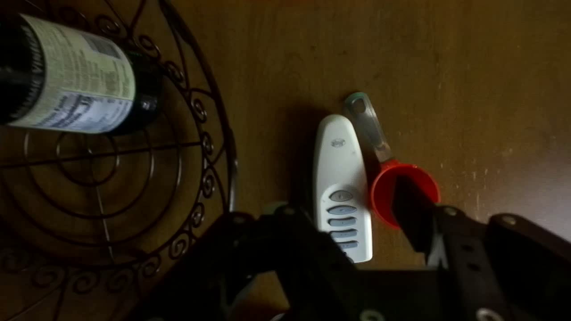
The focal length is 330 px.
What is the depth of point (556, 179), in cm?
29.3
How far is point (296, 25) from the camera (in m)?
0.280
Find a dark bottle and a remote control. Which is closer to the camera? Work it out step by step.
Dark bottle: at (82, 85), depth: about 17.5 cm
Remote control: at (340, 177), depth: about 28.1 cm
Depths: 17.5 < 28.1
Closer to the camera: dark bottle
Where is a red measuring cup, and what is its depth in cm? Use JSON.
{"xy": [357, 107], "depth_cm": 28.8}
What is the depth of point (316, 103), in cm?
29.0
